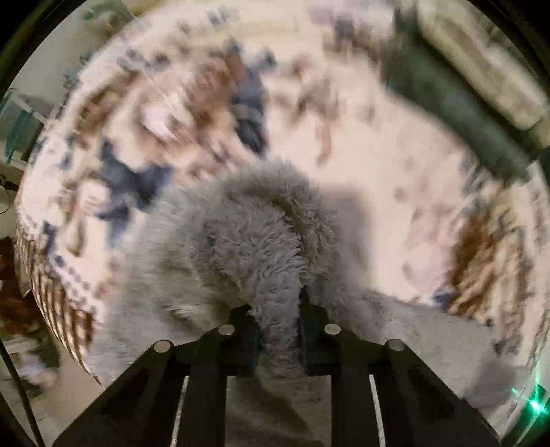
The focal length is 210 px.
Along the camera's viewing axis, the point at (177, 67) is 18.0 centimeters out.
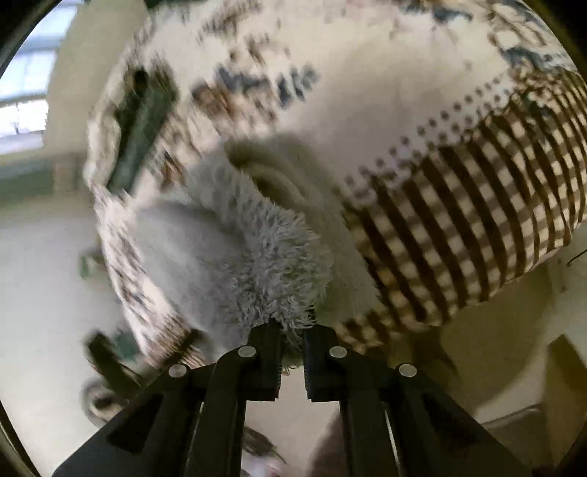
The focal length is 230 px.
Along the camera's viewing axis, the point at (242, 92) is 22.1 centimeters out.
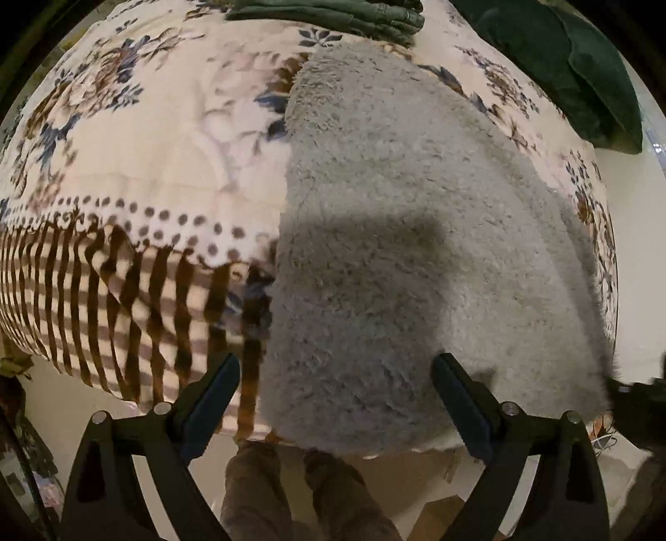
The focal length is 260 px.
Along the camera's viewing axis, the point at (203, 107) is 19.1 centimeters out.
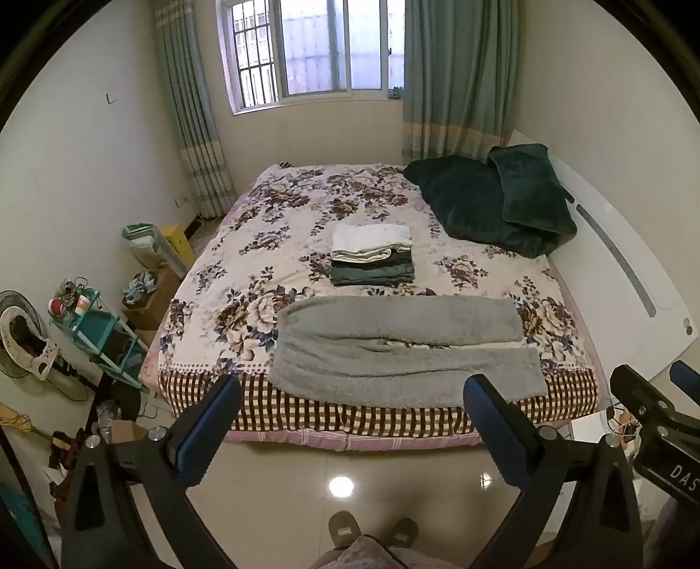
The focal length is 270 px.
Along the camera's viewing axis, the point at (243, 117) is 159.7 centimeters out.
